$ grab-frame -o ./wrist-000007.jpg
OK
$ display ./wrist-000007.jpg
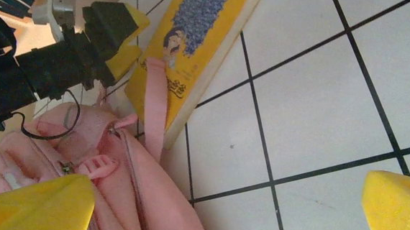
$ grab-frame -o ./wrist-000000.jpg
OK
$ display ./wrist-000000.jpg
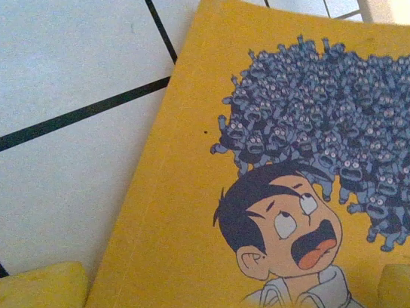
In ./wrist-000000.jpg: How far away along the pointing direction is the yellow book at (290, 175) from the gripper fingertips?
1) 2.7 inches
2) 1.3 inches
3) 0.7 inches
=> 2
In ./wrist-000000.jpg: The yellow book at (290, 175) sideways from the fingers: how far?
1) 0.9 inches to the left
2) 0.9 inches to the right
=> 2
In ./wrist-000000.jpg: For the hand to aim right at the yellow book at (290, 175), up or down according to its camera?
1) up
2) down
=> 1
